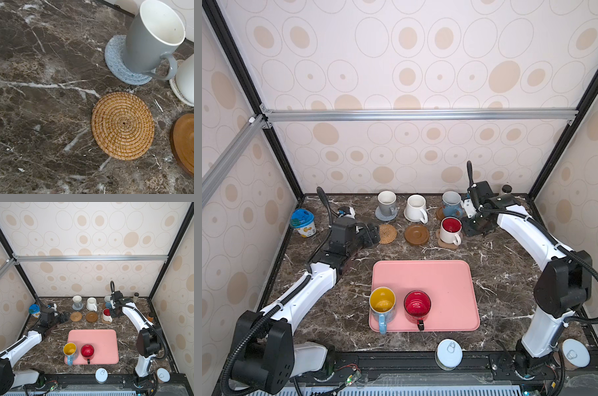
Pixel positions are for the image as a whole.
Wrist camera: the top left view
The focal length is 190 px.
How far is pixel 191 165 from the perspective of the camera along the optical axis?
295 millimetres

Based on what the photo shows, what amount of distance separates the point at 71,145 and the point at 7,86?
0.112 meters

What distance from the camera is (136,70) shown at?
0.336 metres

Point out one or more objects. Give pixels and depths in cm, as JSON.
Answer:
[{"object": "rattan coaster", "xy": [122, 125], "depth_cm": 30.5}]

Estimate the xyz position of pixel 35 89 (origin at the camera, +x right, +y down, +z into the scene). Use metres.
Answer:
(-0.081, -0.010, 0.304)

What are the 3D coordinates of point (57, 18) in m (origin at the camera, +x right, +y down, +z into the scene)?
(-0.064, -0.129, 0.368)

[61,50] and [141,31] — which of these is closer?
[141,31]

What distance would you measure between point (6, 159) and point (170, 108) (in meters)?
0.261

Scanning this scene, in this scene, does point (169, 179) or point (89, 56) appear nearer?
point (169, 179)

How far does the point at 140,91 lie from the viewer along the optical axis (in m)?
0.346

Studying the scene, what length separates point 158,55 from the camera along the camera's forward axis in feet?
0.909

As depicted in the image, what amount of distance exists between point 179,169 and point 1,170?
0.809 ft

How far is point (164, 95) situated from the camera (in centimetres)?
35.6

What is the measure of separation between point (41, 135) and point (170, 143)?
7.86 inches

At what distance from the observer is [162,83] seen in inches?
14.46

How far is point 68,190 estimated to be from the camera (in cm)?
25.7

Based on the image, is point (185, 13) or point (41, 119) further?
point (185, 13)

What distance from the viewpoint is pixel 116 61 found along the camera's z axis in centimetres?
35.1
